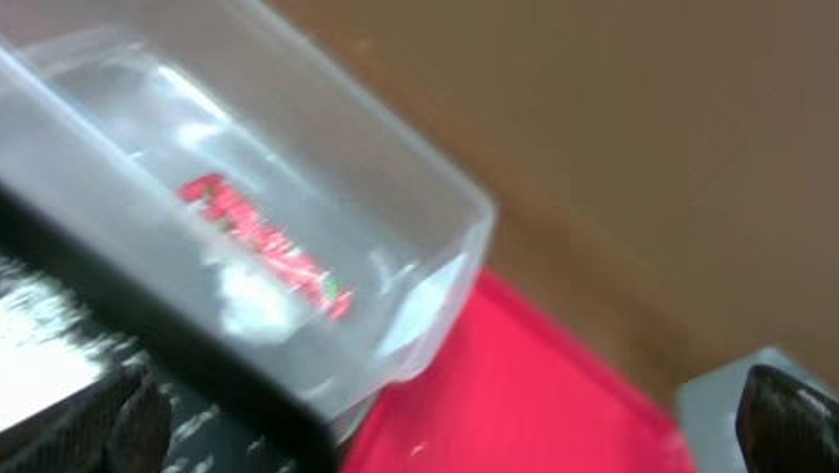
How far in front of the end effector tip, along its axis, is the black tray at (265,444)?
The black tray at (265,444) lies ahead of the gripper tips, along the gripper axis, by 16.6 cm.
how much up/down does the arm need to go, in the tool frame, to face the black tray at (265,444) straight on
In the end effector frame, the vertical misalignment between the approach axis and the black tray at (265,444) is 20.7 cm down.
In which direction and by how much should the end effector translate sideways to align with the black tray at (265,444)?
To be in line with the black tray at (265,444), the fingertips should slide 10.6 cm left.
